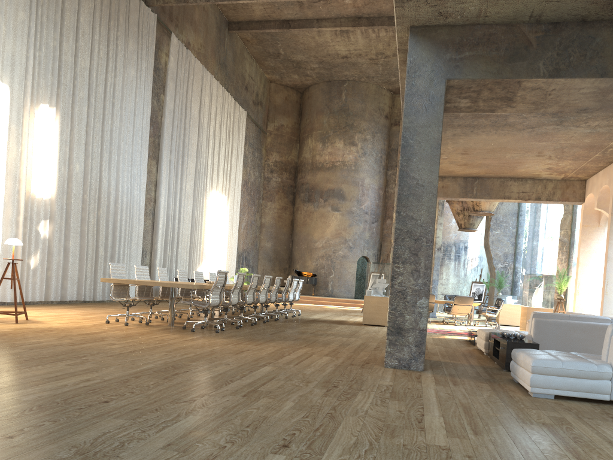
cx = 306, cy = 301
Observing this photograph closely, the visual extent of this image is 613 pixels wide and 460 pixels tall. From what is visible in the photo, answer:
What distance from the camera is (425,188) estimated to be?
590 cm

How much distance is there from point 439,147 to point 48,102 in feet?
31.5

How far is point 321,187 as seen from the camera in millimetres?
27600

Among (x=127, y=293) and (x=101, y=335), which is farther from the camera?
(x=127, y=293)

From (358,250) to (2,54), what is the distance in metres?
19.5

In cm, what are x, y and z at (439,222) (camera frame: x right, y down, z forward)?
(485, -288, 1924)

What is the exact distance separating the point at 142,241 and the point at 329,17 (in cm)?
1208

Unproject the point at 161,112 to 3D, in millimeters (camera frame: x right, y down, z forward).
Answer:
(-4672, -6100, 17000)

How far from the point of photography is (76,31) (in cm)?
1249

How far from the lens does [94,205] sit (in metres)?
13.6

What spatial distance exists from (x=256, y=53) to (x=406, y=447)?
25240mm

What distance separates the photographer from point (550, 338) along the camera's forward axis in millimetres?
7830

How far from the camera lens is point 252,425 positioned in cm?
321

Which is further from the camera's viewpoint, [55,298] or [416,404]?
[55,298]

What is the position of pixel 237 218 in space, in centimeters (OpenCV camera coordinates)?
(-318, -378, 2420)

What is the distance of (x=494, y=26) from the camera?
572cm

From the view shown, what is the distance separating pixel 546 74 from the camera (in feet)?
18.4

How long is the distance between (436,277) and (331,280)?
8.82 meters

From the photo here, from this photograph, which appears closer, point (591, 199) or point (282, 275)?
point (591, 199)

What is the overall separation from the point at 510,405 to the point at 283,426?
217 centimetres

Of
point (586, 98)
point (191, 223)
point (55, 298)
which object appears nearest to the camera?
point (586, 98)

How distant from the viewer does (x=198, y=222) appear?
20066 millimetres

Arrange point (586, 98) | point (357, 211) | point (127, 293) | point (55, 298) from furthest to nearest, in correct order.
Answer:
1. point (357, 211)
2. point (55, 298)
3. point (127, 293)
4. point (586, 98)
